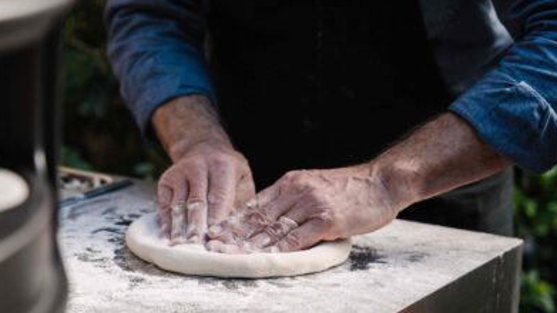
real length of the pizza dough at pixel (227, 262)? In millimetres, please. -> Maybe 233 millimetres.
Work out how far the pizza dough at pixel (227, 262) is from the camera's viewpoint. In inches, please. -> About 80.9 inches.
